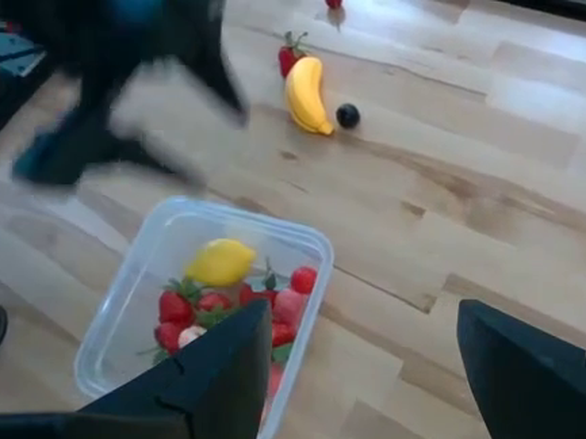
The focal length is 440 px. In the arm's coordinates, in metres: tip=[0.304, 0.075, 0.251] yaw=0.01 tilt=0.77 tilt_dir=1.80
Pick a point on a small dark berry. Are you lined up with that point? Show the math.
Small dark berry: at (347, 113)
Spot straight below the gripper: (418, 391)
Error right in the image: about -0.051 m
Error up in the image: about 0.265 m
Image right, in the arm's axes = (cos(yaw), sin(yaw)) = (cos(0.01), sin(0.01)) = (1.000, 0.010)
Image up, in the arm's axes = (-sin(yaw), cos(yaw)) = (-0.010, 1.000)
Move = error right * image right + error up * image up = -0.051 * (1.000, 0.010) + 0.265 * (-0.010, 1.000) = (-0.054, 0.264) m
Target = tip + move = (0.304, 0.075) + (-0.054, 0.264) = (0.250, 0.339) m
Length of the move = sqrt((-0.054)^2 + 0.264^2) = 0.269 m
Lined up (within 0.02 m)? 0.269 >= 0.02, so no
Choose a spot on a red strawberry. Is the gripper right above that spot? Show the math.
Red strawberry: at (290, 53)
Spot straight below the gripper: (418, 391)
Error right in the image: about -0.112 m
Error up in the image: about 0.348 m
Image right, in the arm's axes = (cos(yaw), sin(yaw)) = (cos(0.01), sin(0.01)) = (1.000, 0.010)
Image up, in the arm's axes = (-sin(yaw), cos(yaw)) = (-0.010, 1.000)
Move = error right * image right + error up * image up = -0.112 * (1.000, 0.010) + 0.348 * (-0.010, 1.000) = (-0.115, 0.347) m
Target = tip + move = (0.304, 0.075) + (-0.115, 0.347) = (0.189, 0.422) m
Length of the move = sqrt((-0.115)^2 + 0.347^2) = 0.366 m
Lined up (within 0.02 m)? 0.366 >= 0.02, so no
